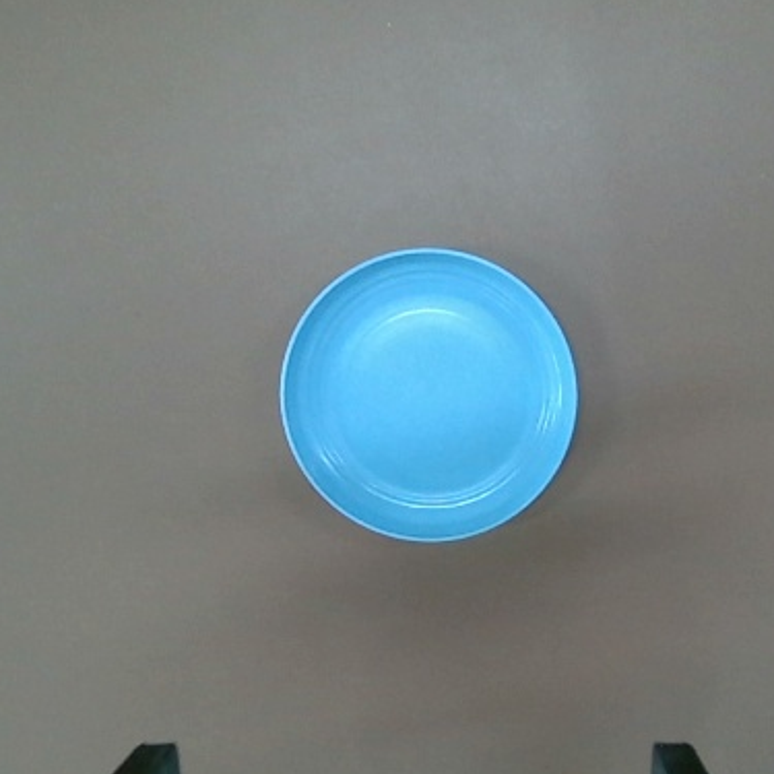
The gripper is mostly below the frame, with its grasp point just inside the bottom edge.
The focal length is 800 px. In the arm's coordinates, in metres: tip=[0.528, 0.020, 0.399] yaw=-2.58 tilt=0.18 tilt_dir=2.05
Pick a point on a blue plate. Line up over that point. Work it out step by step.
Blue plate: at (432, 393)
Spot straight below the gripper: (462, 396)
Error right in the picture ≈ -0.020 m
Error up in the picture ≈ 0.003 m
Picture right, in the arm's axes = (cos(yaw), sin(yaw)) = (cos(-2.58), sin(-2.58)) = (-0.846, -0.533)
Picture up, in the arm's axes = (-sin(yaw), cos(yaw)) = (0.533, -0.846)
Move = error right * picture right + error up * picture up = -0.020 * (-0.846, -0.533) + 0.003 * (0.533, -0.846) = (0.019, 0.008) m
New position = tip + move = (0.528, 0.020) + (0.019, 0.008) = (0.547, 0.028) m
Length of the move = sqrt(0.019^2 + 0.008^2) = 0.021 m
Lined up before moving (within 0.02 m)? 0.021 >= 0.02, so no
